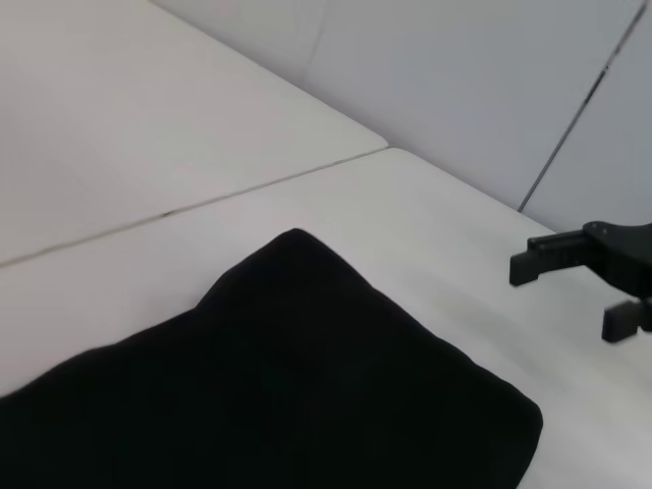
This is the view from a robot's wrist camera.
Q1. Determine the distance from the pale wall at (489,83) to the shirt at (286,387). Reply in plain English.
A1. A straight line from the pale wall at (489,83) to the shirt at (286,387) would be 22.2 inches long.

Q2. Determine the distance from the spot at pixel (351,65) to the spot at pixel (360,57). Reply in plain English.
A2. A straight line from the spot at pixel (351,65) to the spot at pixel (360,57) would be 0.6 inches long.

Q3. Determine the distance from the spot at pixel (542,43) to the spot at pixel (212,195). Reply in plain English.
A3. A straight line from the spot at pixel (542,43) to the spot at pixel (212,195) would be 18.0 inches long.

Q4. Determine the distance from the spot at pixel (559,277) to the spot at pixel (198,250). Reply in plain English.
A4. A straight line from the spot at pixel (559,277) to the spot at pixel (198,250) would be 16.5 inches long.

Q5. The spot at pixel (130,256) is further than the shirt at (286,387) by how much? Reply in plain English.
A5. The offset in depth of the spot at pixel (130,256) relative to the shirt at (286,387) is 2.3 inches.

Q6. how about the pale wall at (489,83), is it farther than 70 inches from the camera
(yes/no)
A6. no

Q7. Are the camera and the spot at pixel (360,57) less than 50 inches apart? (yes/no)
A7. yes

Q8. How far is the spot at pixel (542,43) from me, looking through this camera? Reply in plain English.
A8. The camera's distance to the spot at pixel (542,43) comes out to 29.5 inches.

